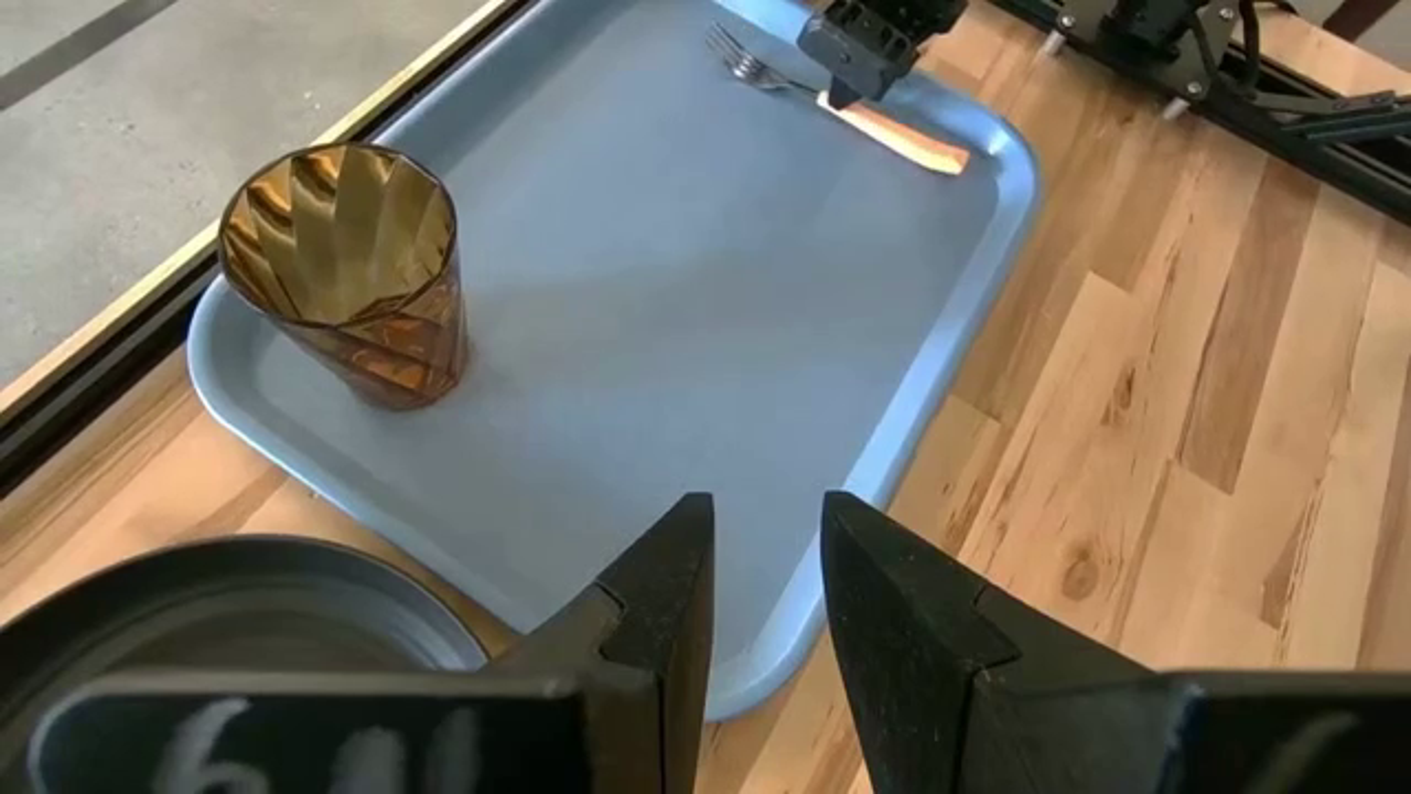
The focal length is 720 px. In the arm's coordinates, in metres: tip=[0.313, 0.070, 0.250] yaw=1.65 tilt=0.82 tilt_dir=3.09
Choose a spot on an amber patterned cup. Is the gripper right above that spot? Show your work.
Amber patterned cup: at (336, 245)
Where the gripper would land: (662, 683)
Error right in the picture ≈ -0.159 m
Error up in the picture ≈ 0.177 m
Picture right, in the arm's axes = (cos(yaw), sin(yaw)) = (cos(1.65), sin(1.65)) = (-0.079, 0.997)
Picture up, in the arm's axes = (-sin(yaw), cos(yaw)) = (-0.997, -0.079)
Move = error right · picture right + error up · picture up = -0.159 · (-0.079, 0.997) + 0.177 · (-0.997, -0.079) = (-0.164, -0.173) m
Goal = tip + move = (0.313, 0.070) + (-0.164, -0.173) = (0.149, -0.103) m
Length of the move = √((-0.164)² + (-0.173)²) = 0.238 m
Lined up (within 0.02 m)? 0.238 ≥ 0.02, so no
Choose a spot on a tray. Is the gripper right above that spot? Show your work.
Tray: at (737, 276)
Where the gripper would land: (662, 683)
Error right in the picture ≈ 0.040 m
Error up in the picture ≈ 0.233 m
Picture right, in the arm's axes = (cos(yaw), sin(yaw)) = (cos(1.65), sin(1.65)) = (-0.079, 0.997)
Picture up, in the arm's axes = (-sin(yaw), cos(yaw)) = (-0.997, -0.079)
Move = error right · picture right + error up · picture up = 0.040 · (-0.079, 0.997) + 0.233 · (-0.997, -0.079) = (-0.235, 0.021) m
Goal = tip + move = (0.313, 0.070) + (-0.235, 0.021) = (0.078, 0.091) m
Length of the move = √((-0.235)² + 0.021²) = 0.236 m
Lined up (within 0.02 m)? 0.236 ≥ 0.02, so no
